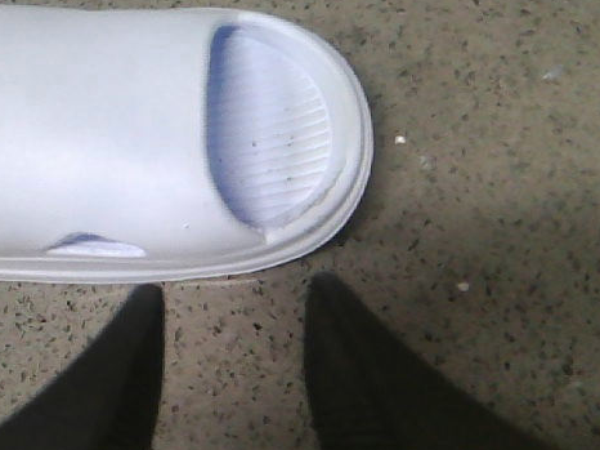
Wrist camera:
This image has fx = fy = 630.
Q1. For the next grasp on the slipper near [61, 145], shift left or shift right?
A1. left

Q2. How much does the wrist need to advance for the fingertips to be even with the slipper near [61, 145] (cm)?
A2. 7.6

